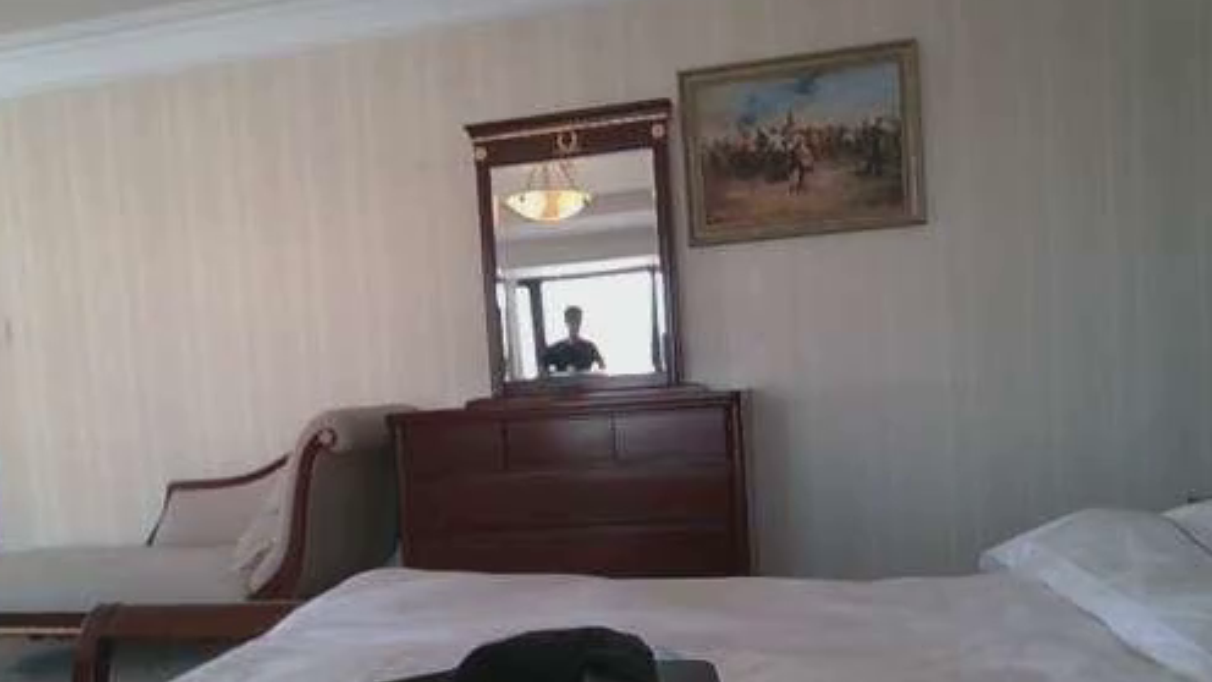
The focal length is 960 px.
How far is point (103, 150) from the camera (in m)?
3.86
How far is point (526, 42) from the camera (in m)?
3.46
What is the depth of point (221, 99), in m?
3.73
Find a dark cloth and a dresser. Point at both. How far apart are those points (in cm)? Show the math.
Dark cloth: pixel (577, 353), depth ≈ 349.3 cm
Dresser: pixel (599, 485), depth ≈ 304.5 cm
Offset in the image plane ≈ 47.3 cm
Depth offset = 349.3 - 304.5 = 44.8 cm
Distance = sqrt(offset in the image plane^2 + depth offset^2) = sqrt(47.3^2 + 44.8^2) = 65.1 cm
